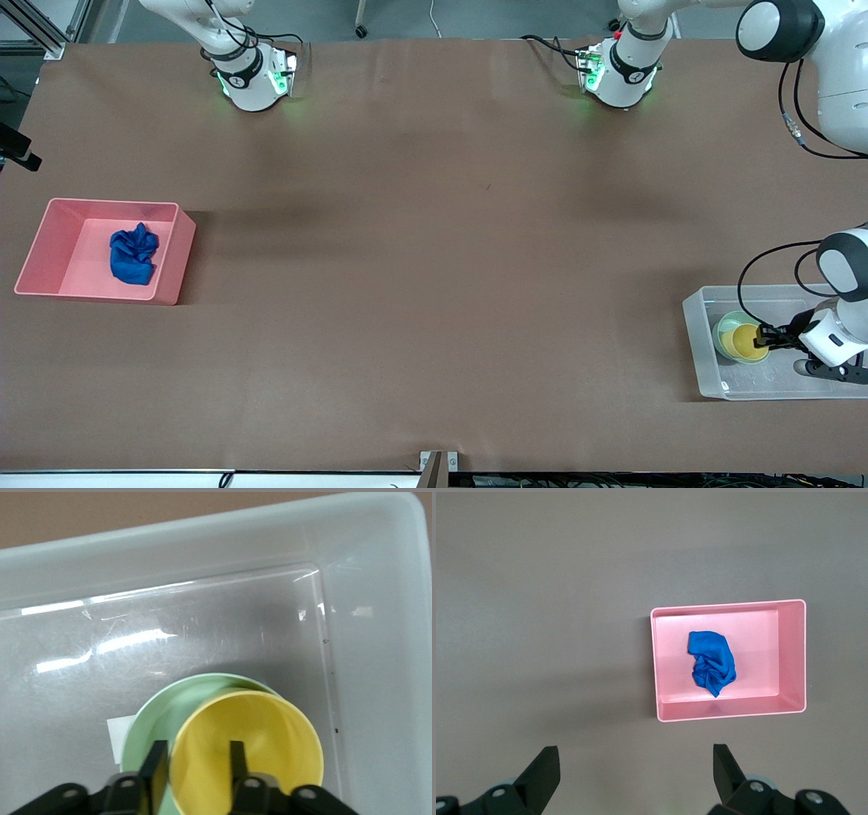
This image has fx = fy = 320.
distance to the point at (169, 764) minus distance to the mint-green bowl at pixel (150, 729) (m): -0.062
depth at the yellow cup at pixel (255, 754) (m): 0.217
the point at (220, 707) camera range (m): 0.225
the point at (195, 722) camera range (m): 0.214
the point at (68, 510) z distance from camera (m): 0.227
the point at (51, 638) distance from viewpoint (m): 0.232
